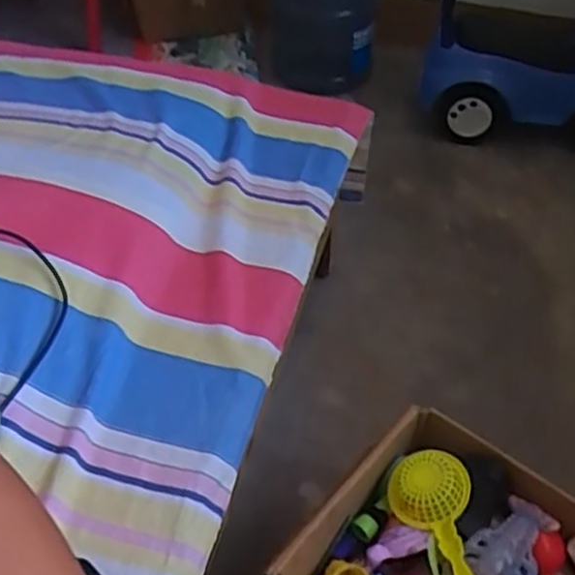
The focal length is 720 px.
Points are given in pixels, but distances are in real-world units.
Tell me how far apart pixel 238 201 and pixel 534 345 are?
0.586 metres

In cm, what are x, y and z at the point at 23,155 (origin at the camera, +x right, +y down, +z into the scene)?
(-32.1, -16.2, 88.6)

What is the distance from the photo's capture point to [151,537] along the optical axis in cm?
61.1

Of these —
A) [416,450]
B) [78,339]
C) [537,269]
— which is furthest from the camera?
[537,269]

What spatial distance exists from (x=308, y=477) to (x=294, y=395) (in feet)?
0.450

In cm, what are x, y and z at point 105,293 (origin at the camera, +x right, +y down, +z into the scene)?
(-18.9, 0.6, 75.7)

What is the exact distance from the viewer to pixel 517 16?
5.170 feet

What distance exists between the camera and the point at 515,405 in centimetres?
110.9

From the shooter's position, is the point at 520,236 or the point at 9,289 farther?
the point at 520,236

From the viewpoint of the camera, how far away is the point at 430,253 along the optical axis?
1.346m

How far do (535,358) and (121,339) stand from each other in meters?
0.718

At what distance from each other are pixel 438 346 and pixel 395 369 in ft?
0.320

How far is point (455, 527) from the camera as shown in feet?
2.417

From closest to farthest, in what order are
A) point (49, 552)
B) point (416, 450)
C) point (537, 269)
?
point (49, 552), point (416, 450), point (537, 269)

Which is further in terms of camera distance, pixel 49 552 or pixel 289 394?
pixel 289 394

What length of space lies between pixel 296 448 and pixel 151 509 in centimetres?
43.3

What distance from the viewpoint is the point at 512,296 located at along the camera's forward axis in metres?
1.263

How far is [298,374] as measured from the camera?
1135 mm

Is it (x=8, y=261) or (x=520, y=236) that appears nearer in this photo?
(x=8, y=261)

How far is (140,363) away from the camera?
73.7 cm

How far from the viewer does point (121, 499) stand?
2.084 feet

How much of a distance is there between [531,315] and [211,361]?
28.20 inches

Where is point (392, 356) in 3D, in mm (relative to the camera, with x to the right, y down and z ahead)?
(174, 114, 1186)
